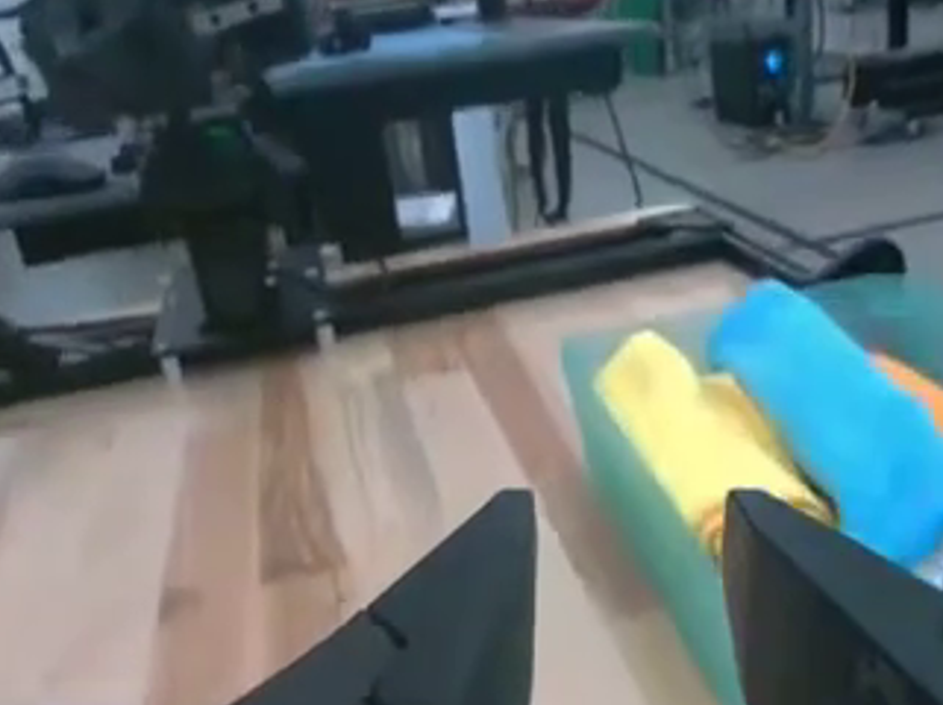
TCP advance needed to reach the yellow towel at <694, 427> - 0.23 meters
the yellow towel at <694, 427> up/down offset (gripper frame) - 0.09 meters down
